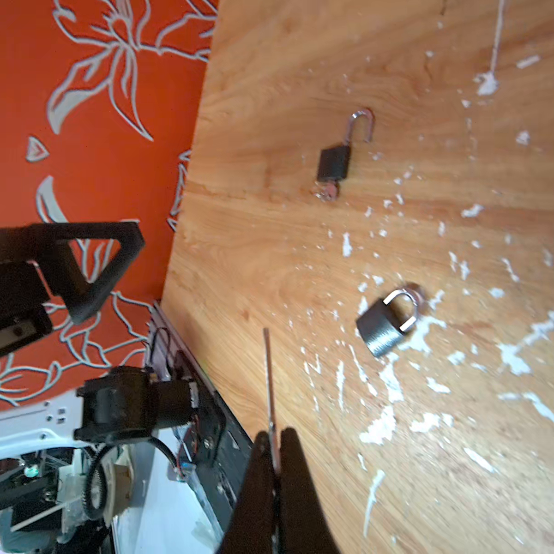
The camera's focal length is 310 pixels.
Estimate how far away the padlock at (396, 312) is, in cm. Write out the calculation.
Actual size ≈ 5.2 cm
Opposite edges: (364, 343), (419, 292)
Apparent size = √((419 - 364)² + (343 - 292)²) = 75 px
Distance from the camera = focal length · actual size / apparent size = 310 · 5.2 / 75 = 21.5 cm
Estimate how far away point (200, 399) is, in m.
0.464
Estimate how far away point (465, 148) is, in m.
0.205
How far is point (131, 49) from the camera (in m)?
0.597
